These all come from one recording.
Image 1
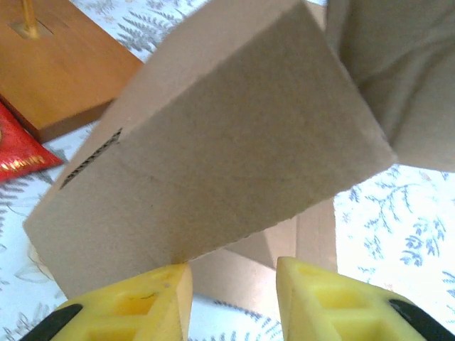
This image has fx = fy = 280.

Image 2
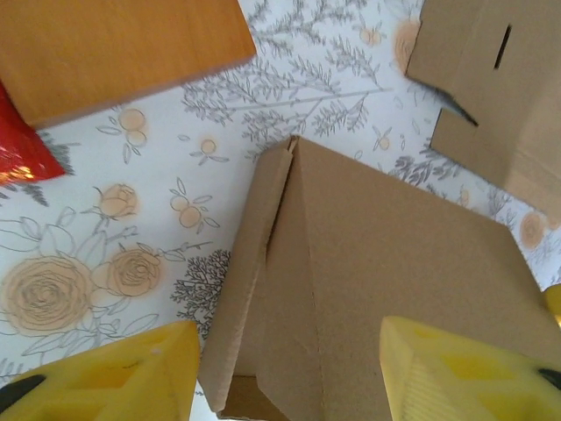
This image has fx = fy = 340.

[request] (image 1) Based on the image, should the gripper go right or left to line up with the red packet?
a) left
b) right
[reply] a
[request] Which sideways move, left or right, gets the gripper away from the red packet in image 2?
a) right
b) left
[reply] a
